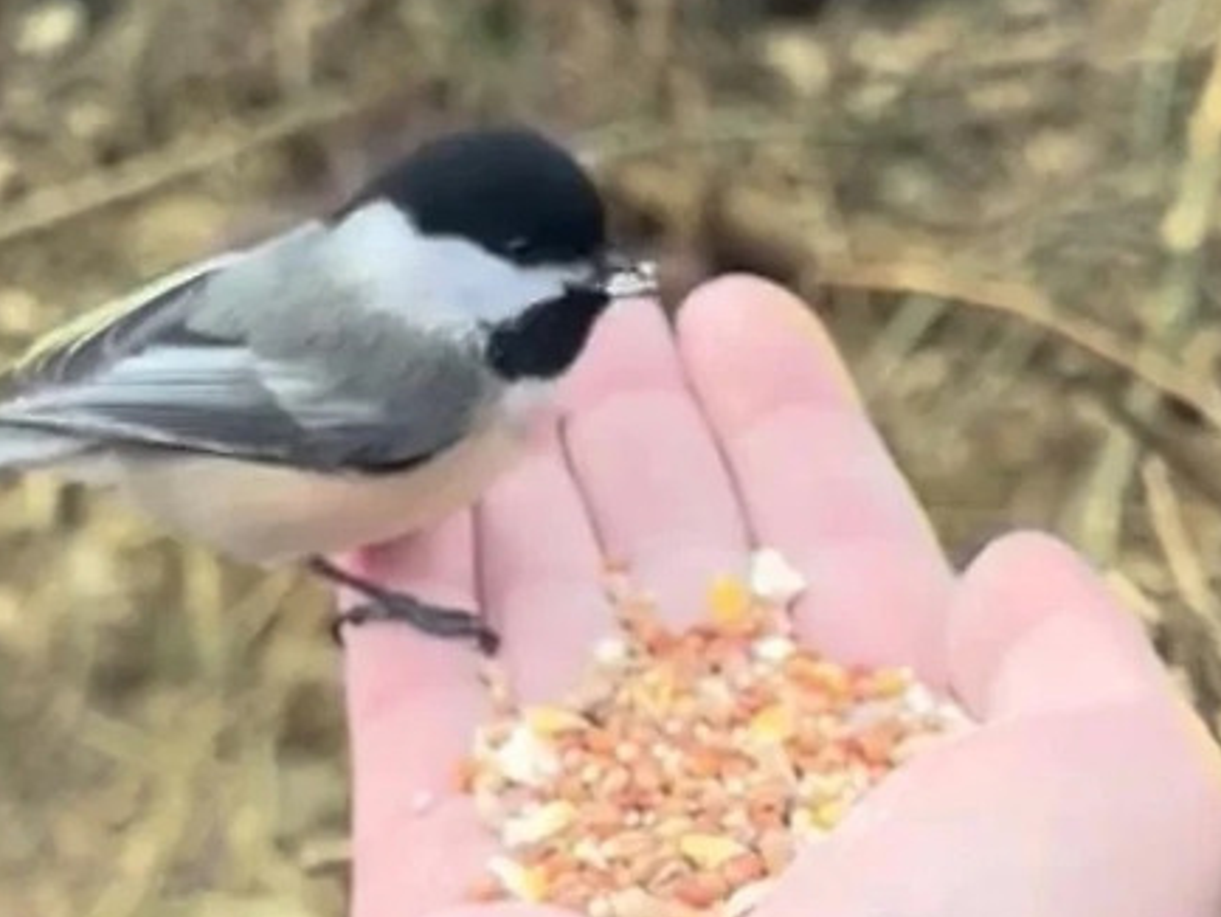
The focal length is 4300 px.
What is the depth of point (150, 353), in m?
0.476
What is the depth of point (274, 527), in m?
0.483
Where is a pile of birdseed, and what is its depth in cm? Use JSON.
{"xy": [687, 760], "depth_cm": 45.7}
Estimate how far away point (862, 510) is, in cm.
47.6
